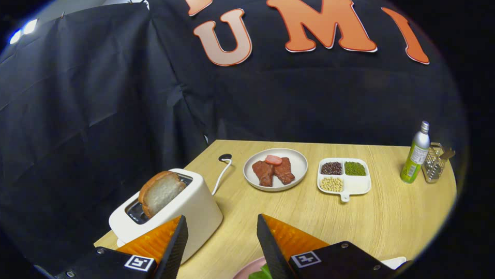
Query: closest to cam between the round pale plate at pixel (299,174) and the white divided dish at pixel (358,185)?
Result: The white divided dish
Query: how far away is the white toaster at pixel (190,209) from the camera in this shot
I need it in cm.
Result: 26.0 centimetres
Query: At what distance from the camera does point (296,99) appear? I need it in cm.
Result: 67.3 centimetres
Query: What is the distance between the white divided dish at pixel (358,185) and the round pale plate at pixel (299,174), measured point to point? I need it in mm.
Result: 181 millimetres
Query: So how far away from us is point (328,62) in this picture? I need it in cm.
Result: 51.0 centimetres
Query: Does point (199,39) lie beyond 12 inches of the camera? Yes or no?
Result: Yes
